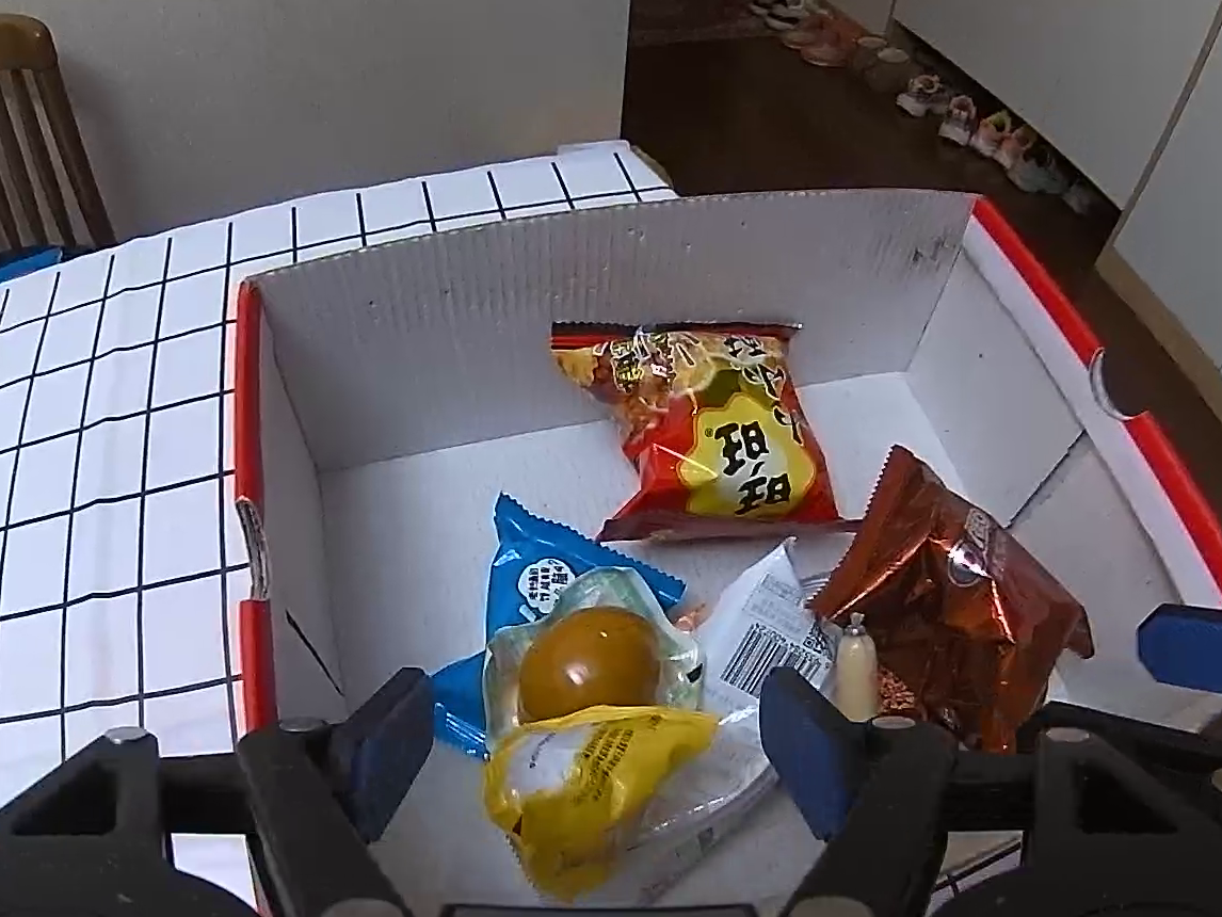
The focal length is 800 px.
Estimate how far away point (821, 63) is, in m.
2.128
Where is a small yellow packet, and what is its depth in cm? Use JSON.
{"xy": [567, 786], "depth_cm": 16.3}
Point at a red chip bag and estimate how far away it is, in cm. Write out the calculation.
Pixel: (722, 444)
Edge pixels: (692, 324), (698, 536)
Apparent size = sqrt((698 - 692)^2 + (536 - 324)^2) = 212 px
Physical size ≈ 7.5 cm
Distance = focal length * physical size / apparent size = 800 * 7.5 / 212 = 28.3 cm
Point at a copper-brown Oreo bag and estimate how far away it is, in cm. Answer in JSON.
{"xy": [965, 617], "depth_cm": 21.2}
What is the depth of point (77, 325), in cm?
36.5
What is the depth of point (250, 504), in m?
0.189
